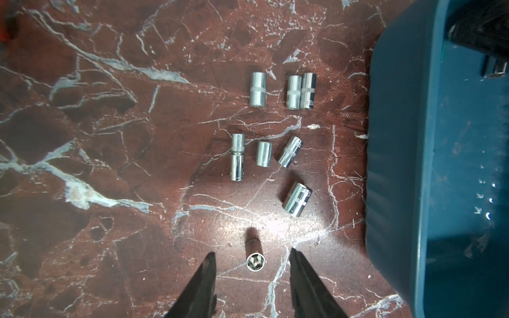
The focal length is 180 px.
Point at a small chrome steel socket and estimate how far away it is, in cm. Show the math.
Position in the image: (263, 153)
Opposite edges: (262, 166), (265, 141)
Span in pixels = sqrt((265 - 262)^2 + (166 - 141)^2) = 25 px
Actual span: about 1.9 cm
Distance from the camera = focal length * actual span / span in pixels = 180 * 1.9 / 25 = 13.7 cm
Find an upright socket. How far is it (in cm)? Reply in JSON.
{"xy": [256, 260], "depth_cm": 14.9}
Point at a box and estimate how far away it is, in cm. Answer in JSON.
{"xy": [407, 164], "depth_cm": 11.2}
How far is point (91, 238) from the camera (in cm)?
15.1
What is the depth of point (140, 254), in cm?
15.7
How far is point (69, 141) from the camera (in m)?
0.14
